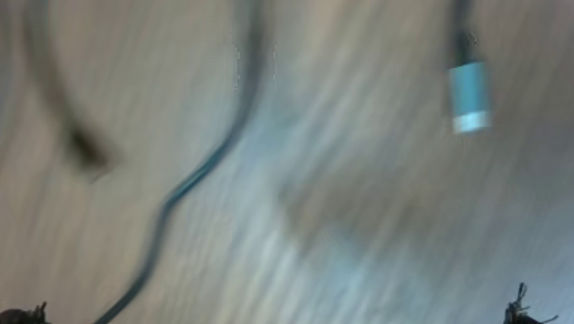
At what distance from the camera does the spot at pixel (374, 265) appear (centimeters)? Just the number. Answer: 21.6
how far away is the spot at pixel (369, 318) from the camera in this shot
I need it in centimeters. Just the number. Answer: 21.8
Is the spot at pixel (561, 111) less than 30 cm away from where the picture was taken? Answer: yes
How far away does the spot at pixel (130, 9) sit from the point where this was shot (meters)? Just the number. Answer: 0.235
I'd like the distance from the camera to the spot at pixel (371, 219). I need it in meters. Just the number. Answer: 0.215
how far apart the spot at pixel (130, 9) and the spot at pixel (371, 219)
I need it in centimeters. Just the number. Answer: 15.9
